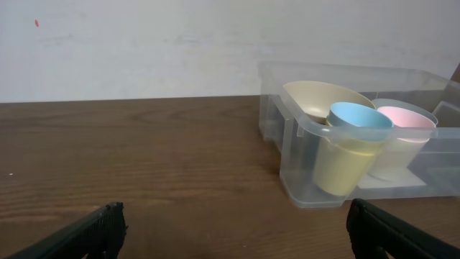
What is the fingertip distance to the large off-white round bowl located at (315, 94) (cm)?
Estimated at 43.0cm.

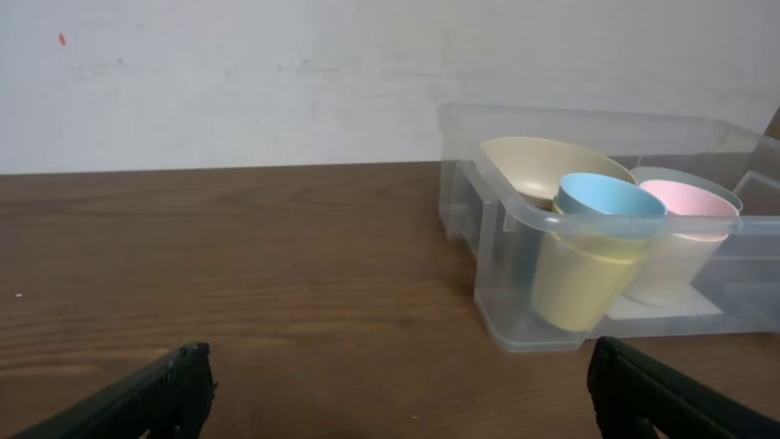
What is the fingertip distance to the container located at (726, 303) (cm)?
Estimated at 37.1cm.

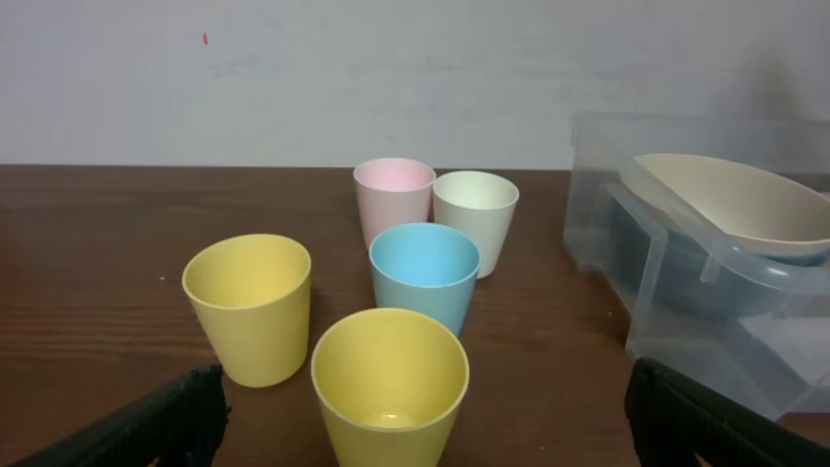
What is the fingertip distance to the blue cup located at (424, 257) (cm)?
Estimated at 22.7cm.

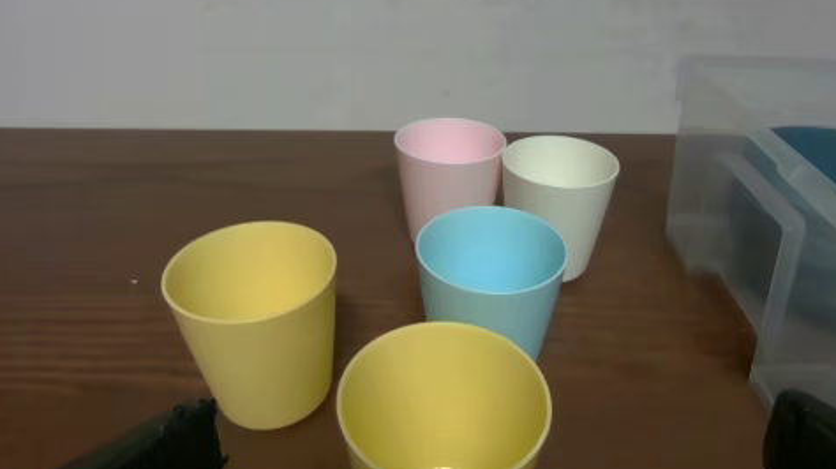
What is the fingertip distance to the blue cup located at (491, 253) (cm)?
Estimated at 22.8cm.

